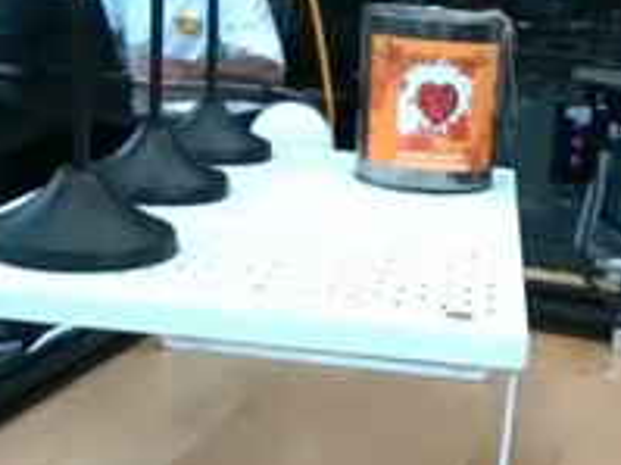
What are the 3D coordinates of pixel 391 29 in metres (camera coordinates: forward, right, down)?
(0.532, 0.044, -0.103)

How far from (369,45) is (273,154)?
93mm

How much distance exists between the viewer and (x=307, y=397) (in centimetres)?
60.1

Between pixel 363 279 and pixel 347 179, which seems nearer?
pixel 363 279

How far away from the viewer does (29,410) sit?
575 millimetres

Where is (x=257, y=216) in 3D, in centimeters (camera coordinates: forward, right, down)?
(45.8, -2.1, -0.6)

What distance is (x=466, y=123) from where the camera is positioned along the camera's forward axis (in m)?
0.533

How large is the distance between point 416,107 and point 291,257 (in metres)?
0.169

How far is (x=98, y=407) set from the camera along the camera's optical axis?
57.7 centimetres

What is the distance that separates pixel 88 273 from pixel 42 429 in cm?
20.9

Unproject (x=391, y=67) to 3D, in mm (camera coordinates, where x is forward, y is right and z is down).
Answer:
(536, 44, -84)

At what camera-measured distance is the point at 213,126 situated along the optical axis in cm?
57.6

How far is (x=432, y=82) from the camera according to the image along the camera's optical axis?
0.532 metres

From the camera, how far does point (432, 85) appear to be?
1.747ft

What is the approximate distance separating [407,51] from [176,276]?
0.217m

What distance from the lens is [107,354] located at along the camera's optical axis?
658 mm

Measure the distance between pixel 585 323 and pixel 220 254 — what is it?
0.414 meters

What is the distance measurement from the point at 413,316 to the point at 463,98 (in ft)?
0.744

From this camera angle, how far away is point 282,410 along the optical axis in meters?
0.584
